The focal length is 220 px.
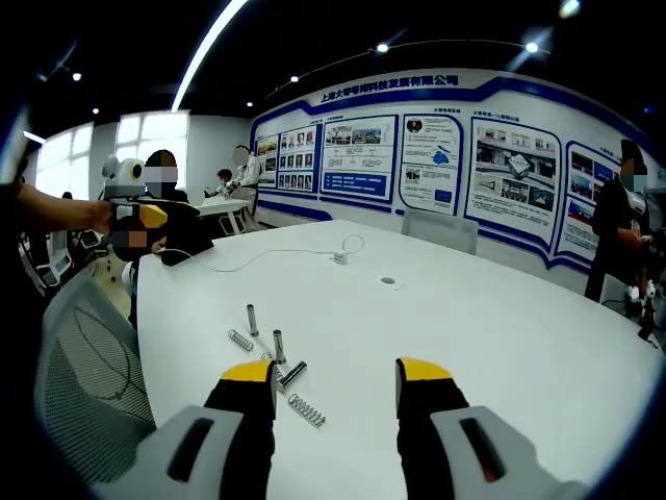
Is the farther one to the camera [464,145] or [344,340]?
[464,145]

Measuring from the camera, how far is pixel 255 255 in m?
0.703

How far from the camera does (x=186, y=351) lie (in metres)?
0.272

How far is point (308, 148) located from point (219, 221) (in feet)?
5.888

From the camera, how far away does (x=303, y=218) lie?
357.5 centimetres

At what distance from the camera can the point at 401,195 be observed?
2303 millimetres

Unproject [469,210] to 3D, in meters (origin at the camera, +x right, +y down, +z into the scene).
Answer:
(1.284, -0.455, 1.813)

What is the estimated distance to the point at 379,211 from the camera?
2559 millimetres

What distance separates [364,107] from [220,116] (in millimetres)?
3393

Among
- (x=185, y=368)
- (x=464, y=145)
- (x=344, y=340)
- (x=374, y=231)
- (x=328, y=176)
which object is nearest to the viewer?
(x=185, y=368)

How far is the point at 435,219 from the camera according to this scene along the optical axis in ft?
3.579

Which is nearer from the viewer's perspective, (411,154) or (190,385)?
(190,385)

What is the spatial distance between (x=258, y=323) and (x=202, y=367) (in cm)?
14.3

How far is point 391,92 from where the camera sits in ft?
6.511

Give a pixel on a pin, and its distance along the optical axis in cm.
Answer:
[253,320], 33.5 cm

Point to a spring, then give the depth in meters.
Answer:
[307,410], 0.220 meters

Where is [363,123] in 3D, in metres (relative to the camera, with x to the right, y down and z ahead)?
(0.332, -1.677, 2.359)

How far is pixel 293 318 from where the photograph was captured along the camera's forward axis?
40.5 centimetres

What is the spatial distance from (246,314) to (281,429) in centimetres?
25.5
